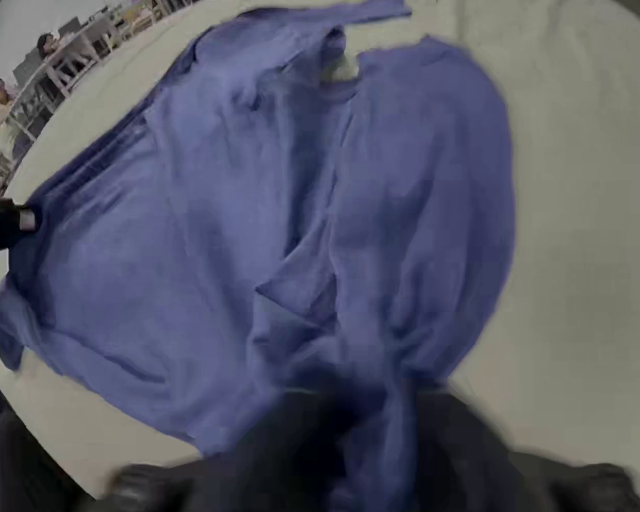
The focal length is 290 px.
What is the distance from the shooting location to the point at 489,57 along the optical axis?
0.182 m

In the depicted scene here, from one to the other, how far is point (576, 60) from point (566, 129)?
0.132 meters

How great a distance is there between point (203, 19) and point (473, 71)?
683 millimetres

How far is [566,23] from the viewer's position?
19.1cm

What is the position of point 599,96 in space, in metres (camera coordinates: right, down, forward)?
(0.217, -0.129, 0.133)

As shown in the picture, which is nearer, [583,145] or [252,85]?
[583,145]

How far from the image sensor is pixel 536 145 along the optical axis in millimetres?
136

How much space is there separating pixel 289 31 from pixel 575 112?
0.320 metres

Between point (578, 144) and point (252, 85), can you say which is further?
point (252, 85)

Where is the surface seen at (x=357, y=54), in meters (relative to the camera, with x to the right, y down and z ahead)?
(0.029, -0.192, 0.234)

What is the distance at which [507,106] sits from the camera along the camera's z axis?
0.511 ft

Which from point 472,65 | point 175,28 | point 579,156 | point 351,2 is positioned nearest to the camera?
point 579,156

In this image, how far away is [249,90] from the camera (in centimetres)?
23.7

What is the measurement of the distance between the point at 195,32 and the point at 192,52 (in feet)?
0.817

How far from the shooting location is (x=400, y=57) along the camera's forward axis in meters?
0.210

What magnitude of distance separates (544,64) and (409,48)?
12.5 centimetres

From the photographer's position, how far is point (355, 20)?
276mm

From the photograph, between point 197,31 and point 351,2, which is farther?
point 197,31

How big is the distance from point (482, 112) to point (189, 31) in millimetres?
675

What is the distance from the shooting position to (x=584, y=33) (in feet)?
0.578

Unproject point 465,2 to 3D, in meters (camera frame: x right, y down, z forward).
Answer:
(0.176, -0.337, 0.253)

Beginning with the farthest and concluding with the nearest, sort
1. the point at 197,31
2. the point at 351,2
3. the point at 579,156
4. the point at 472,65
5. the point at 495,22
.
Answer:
1. the point at 197,31
2. the point at 351,2
3. the point at 495,22
4. the point at 472,65
5. the point at 579,156

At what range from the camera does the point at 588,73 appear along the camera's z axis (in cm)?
14.7
